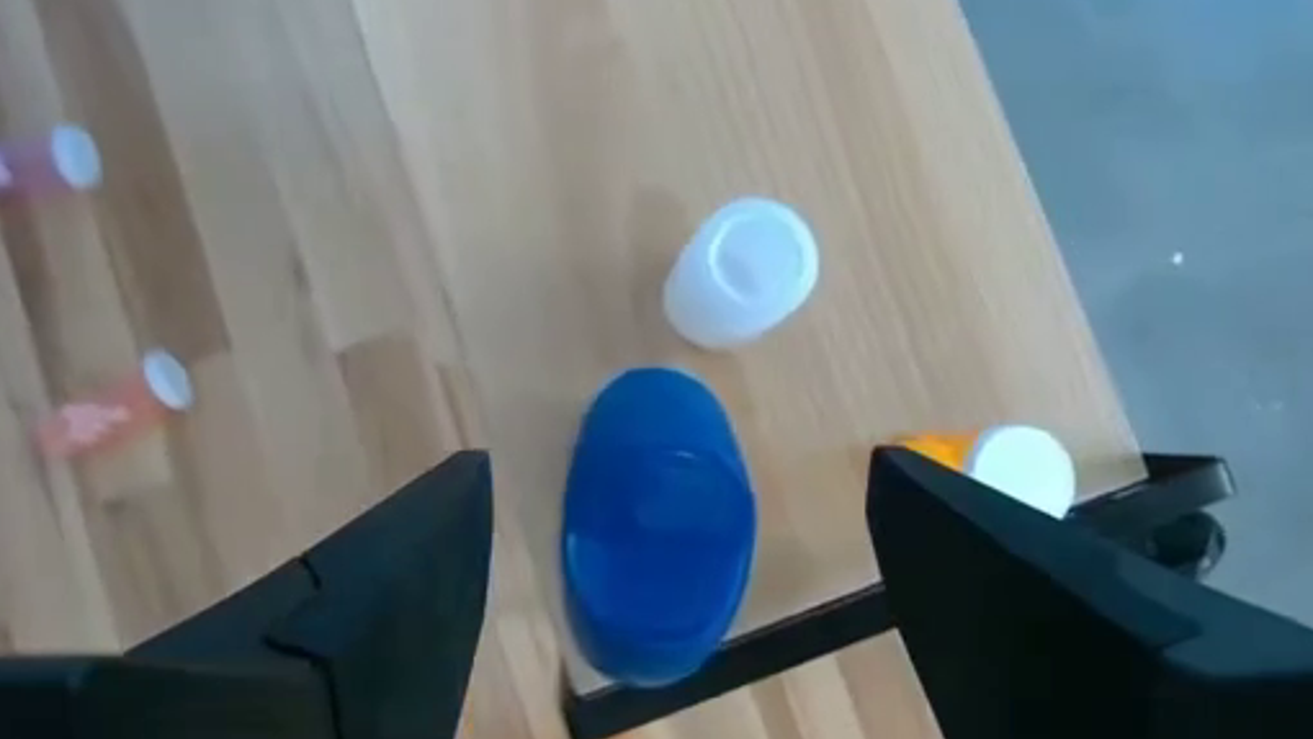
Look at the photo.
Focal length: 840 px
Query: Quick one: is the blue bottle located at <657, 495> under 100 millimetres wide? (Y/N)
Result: Y.
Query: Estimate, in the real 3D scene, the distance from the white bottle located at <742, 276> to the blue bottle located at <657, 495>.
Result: Straight line: 63 millimetres.
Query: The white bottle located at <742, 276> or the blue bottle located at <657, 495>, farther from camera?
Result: Probably the white bottle.
